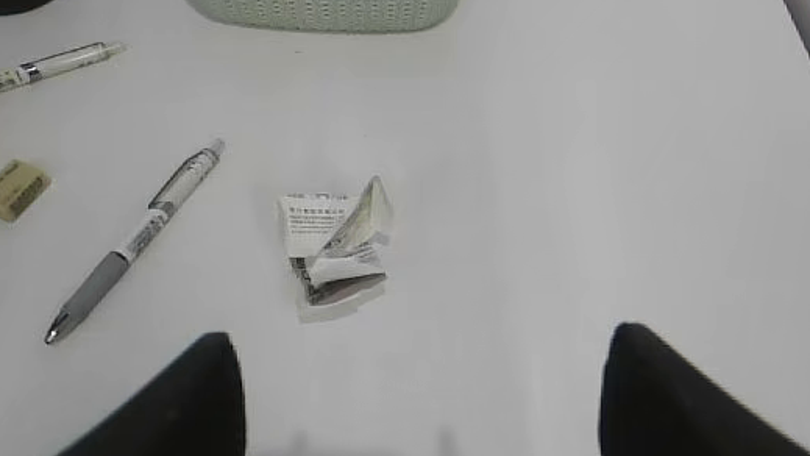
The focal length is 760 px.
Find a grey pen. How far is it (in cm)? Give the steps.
Location: (194, 169)
Edge pixels: (48, 343), (219, 140)
Span in pixels = sqrt((219 - 48)^2 + (343 - 140)^2) = 265 px
True span ≈ 14.7 cm
Distance from the camera = focal length * true span / span in pixels = 760 * 14.7 / 265 = 42.2 cm
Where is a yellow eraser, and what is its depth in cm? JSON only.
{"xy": [17, 185], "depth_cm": 41.9}
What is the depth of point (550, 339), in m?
0.38
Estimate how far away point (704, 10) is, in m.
0.55
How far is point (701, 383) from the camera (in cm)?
9.8
